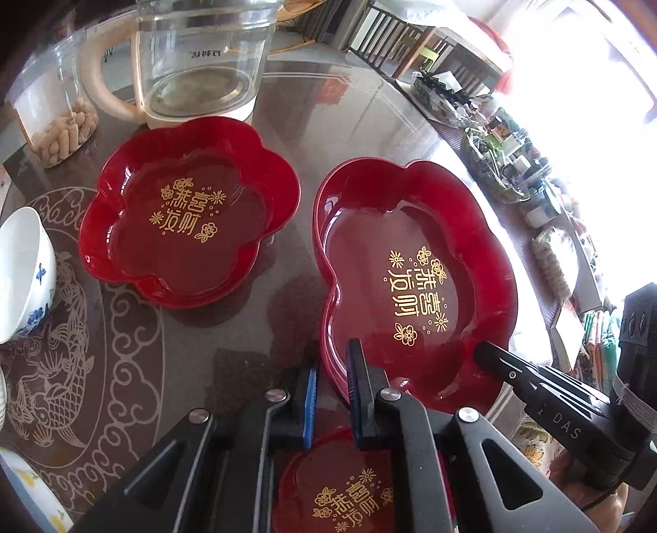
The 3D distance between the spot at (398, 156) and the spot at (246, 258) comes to 0.27 metres.
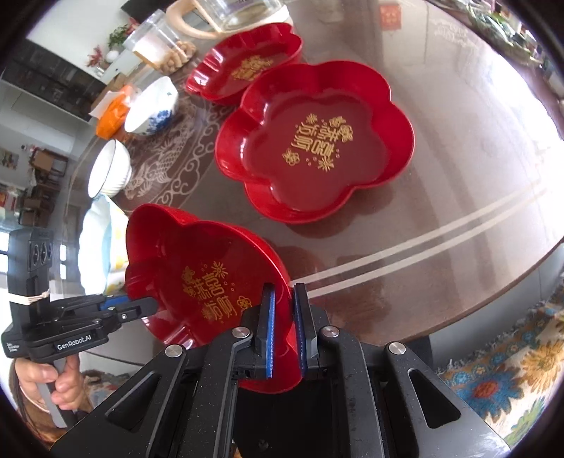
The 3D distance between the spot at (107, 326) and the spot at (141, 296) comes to 0.06 metres.
